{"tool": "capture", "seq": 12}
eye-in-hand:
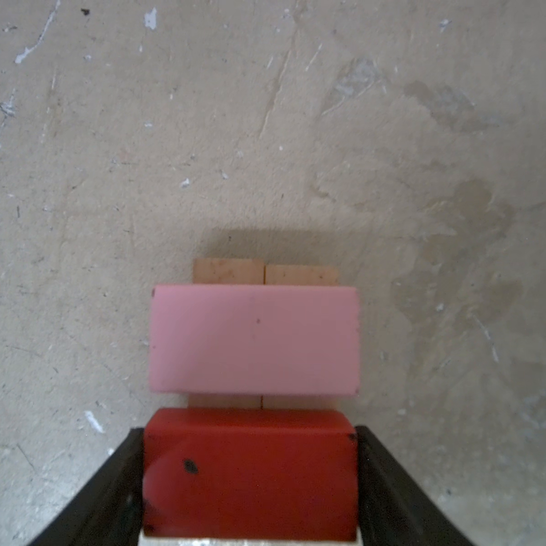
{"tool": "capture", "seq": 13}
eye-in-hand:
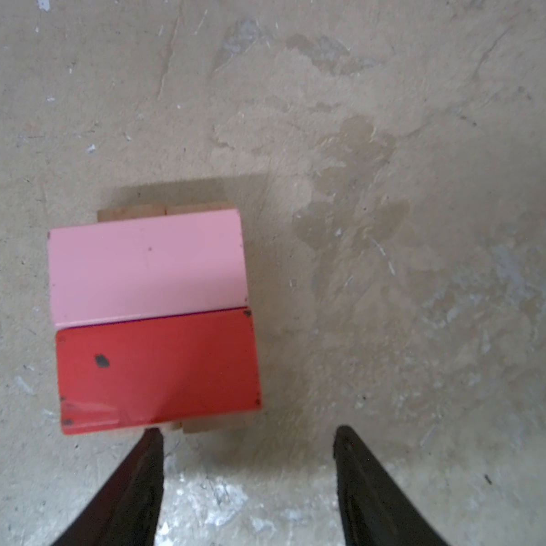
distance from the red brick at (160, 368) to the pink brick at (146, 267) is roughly three centimetres
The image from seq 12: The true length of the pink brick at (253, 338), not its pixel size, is six centimetres.
